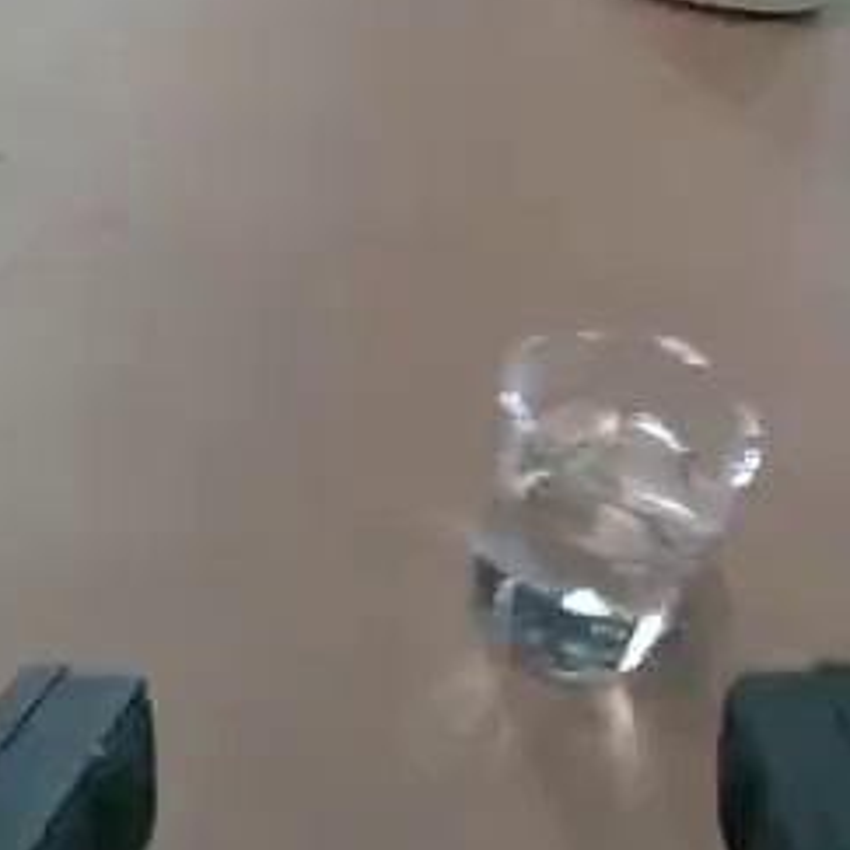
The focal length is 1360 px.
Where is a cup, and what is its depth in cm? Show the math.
Position in the image: (571, 557)
Edges: (496, 486), (727, 527)
Size in pixels = sqrt((727 - 496)^2 + (527 - 486)^2) = 235 px
Real size: about 4.7 cm
Depth = focal length * real size / size in pixels = 1360 * 4.7 / 235 = 27.2 cm
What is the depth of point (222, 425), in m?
0.315
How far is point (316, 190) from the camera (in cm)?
39.7
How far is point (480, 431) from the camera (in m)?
0.333
